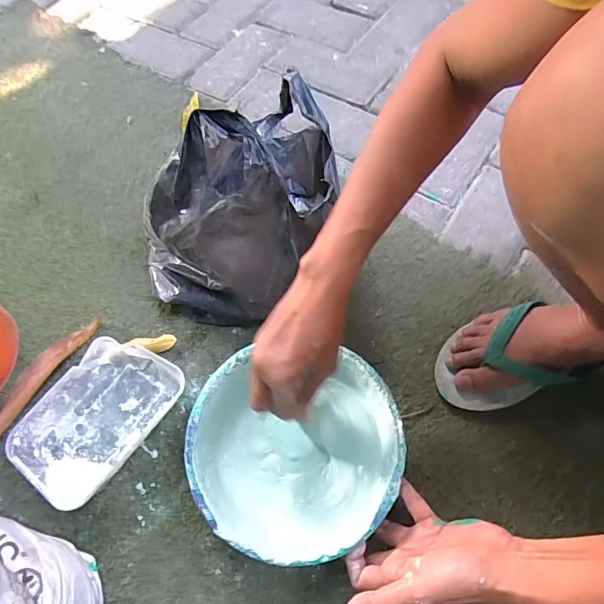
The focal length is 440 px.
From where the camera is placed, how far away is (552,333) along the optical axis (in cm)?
47.9

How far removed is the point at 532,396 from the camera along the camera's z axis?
48.5 cm

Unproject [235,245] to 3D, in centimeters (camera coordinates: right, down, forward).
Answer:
(-6.9, -5.8, 45.6)

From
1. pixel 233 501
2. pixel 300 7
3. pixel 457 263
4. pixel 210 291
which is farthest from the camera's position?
pixel 300 7

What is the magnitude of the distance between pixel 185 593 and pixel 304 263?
0.328 metres

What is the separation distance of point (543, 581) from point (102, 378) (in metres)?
0.460

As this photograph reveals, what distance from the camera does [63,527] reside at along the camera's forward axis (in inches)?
17.40

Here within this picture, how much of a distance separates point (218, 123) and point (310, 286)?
171 millimetres

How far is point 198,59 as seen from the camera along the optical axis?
81.5 centimetres

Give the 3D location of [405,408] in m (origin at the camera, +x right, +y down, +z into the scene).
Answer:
(0.115, 0.118, 0.492)

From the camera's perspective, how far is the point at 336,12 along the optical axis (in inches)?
33.09

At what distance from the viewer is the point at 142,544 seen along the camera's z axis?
0.436m

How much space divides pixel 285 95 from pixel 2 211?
0.444m

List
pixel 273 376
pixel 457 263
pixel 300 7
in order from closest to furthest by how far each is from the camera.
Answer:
pixel 273 376 → pixel 457 263 → pixel 300 7

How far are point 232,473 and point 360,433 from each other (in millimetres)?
130

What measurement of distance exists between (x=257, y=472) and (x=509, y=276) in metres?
0.397

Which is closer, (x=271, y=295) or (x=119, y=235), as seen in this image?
(x=271, y=295)

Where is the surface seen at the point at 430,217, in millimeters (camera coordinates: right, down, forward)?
(178, -118, 616)

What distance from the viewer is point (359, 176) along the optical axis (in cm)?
35.5

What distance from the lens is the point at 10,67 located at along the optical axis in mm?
822

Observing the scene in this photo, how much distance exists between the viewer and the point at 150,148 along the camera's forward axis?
695 millimetres

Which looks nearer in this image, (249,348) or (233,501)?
(233,501)

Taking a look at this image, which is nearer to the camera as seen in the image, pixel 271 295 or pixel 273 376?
pixel 273 376
